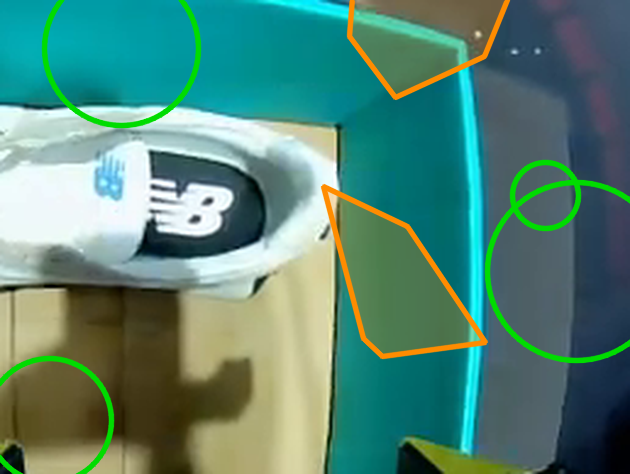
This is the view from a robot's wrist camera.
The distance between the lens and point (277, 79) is 0.28 m.
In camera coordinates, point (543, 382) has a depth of 0.45 m.
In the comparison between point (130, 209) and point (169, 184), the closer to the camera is point (130, 209).
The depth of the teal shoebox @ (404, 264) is 0.29 m.
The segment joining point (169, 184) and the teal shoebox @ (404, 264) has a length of 0.14 m.
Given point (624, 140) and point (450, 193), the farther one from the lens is point (624, 140).
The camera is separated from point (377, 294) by 0.31 m.
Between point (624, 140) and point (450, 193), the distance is 0.46 m.
